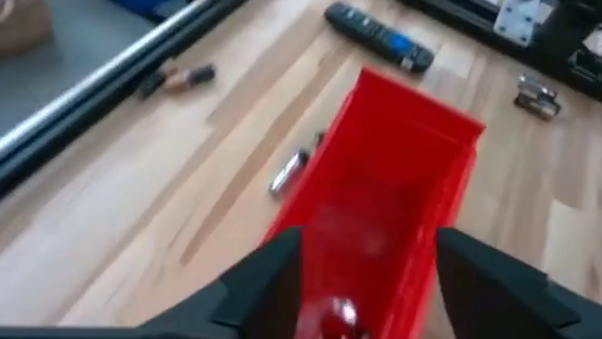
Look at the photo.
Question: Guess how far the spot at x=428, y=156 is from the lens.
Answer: 0.33 m

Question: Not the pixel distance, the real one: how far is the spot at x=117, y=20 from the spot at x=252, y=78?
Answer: 1.49 m

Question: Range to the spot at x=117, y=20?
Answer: 1.67 m

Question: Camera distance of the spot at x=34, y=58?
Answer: 1.50 m

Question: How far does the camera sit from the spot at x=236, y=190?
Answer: 0.35 m

